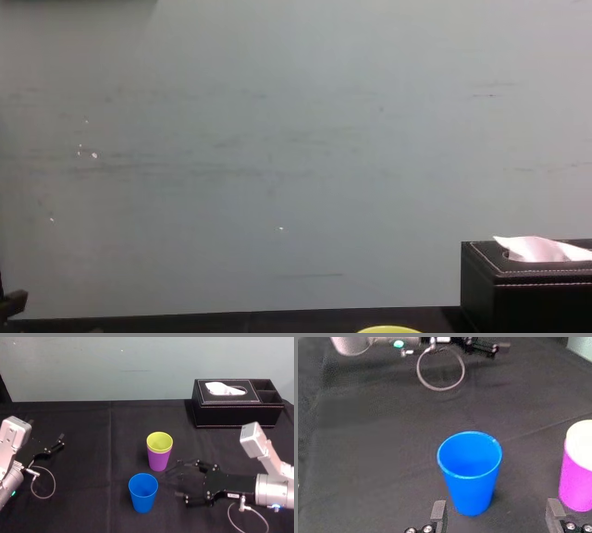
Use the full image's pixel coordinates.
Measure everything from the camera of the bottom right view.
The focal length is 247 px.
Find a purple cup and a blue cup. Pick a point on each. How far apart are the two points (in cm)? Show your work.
Purple cup: pixel (590, 481), depth ~ 23.6 cm
Blue cup: pixel (468, 471), depth ~ 29.6 cm
Offset across the image ~ 12.0 cm
Depth offset = 29.6 - 23.6 = 6.0 cm
Straight-line distance = sqrt(offset across the image**2 + depth offset**2) = sqrt(12.0**2 + 6.0**2) = 13.4 cm
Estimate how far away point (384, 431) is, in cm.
39.5
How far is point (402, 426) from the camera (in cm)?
40.4
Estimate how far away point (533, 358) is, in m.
0.600
